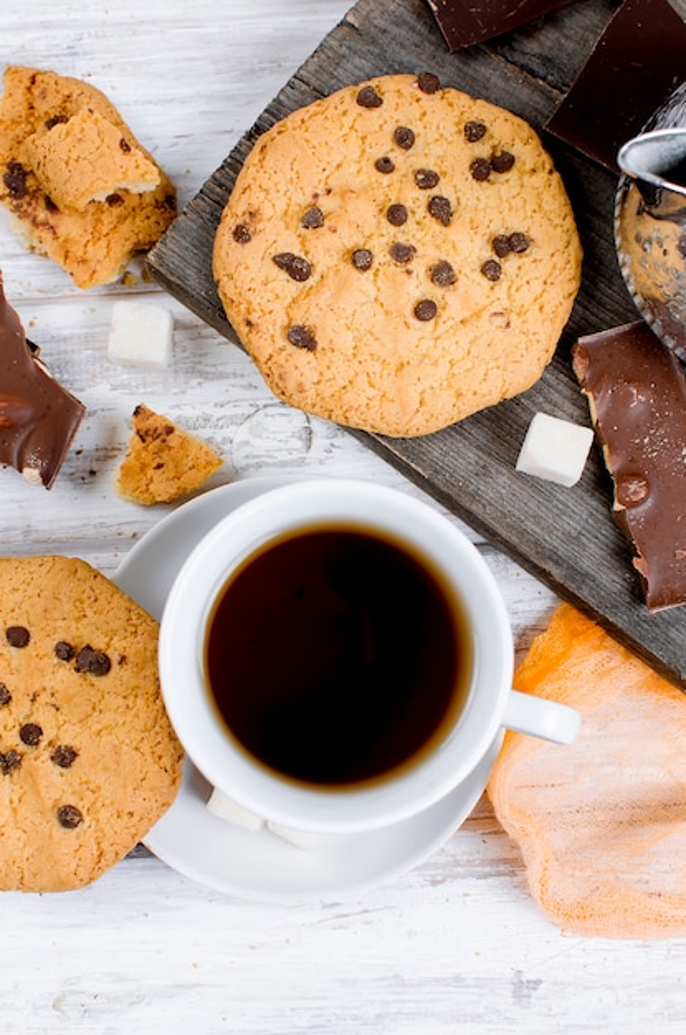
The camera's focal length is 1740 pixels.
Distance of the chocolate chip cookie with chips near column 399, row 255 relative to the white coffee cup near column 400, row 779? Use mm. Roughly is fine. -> 140 mm.
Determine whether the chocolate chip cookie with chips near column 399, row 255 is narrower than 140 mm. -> Yes.
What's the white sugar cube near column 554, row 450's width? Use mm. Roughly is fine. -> 19 mm.
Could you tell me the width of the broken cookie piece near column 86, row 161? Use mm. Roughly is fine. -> 40 mm.
